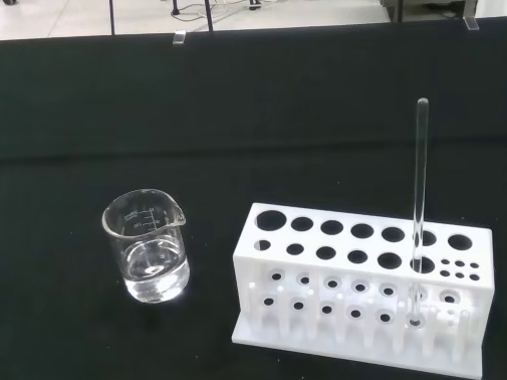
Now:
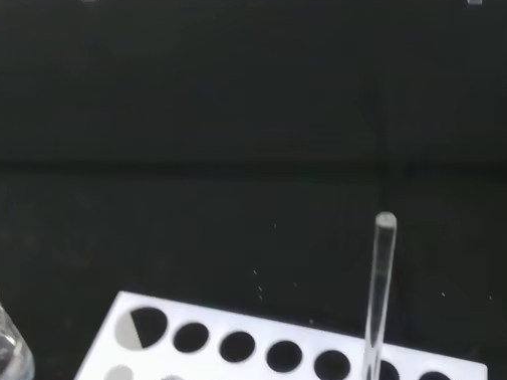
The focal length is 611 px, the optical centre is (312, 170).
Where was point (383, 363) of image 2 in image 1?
[424, 232]
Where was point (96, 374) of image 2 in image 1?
[249, 243]
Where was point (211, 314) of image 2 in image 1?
[312, 212]
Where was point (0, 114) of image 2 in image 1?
[132, 123]
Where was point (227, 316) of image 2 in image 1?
[323, 212]
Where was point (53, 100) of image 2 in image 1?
[168, 112]
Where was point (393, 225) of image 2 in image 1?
[427, 105]
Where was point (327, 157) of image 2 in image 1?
[372, 139]
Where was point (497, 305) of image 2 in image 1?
[502, 222]
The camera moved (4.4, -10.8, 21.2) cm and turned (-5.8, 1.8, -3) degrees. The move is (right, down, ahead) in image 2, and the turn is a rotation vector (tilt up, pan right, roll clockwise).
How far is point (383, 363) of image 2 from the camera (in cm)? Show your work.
Match in image 1: (424, 232)
Lens distortion: small
With the camera's turn undone = (424, 232) rotated by (5.8, -1.8, 3) degrees = (402, 175)
Shift in y = 175 - 363 = -188 px
Pixels from centre = 175 - 170 = 5 px
Depth = (focal length * move down - pixels from centre * move ahead) / shift = (611 * (-10.8) - 5 * 21.2) / (-188) = (-6598.8 - 106) / (-188) = -6704.8 / (-188) = 35.7 cm
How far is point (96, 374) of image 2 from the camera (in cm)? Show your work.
Match in image 1: (249, 243)
Lens distortion: small
With the camera's turn undone = (249, 243) rotated by (5.8, -1.8, 3) degrees = (228, 177)
Shift in y = 177 - 374 = -197 px
Pixels from centre = 177 - 170 = 7 px
Depth = (focal length * move down - pixels from centre * move ahead) / shift = (611 * (-10.8) - 7 * 21.2) / (-197) = (-6598.8 - 148.4) / (-197) = -6747.2 / (-197) = 34.2 cm
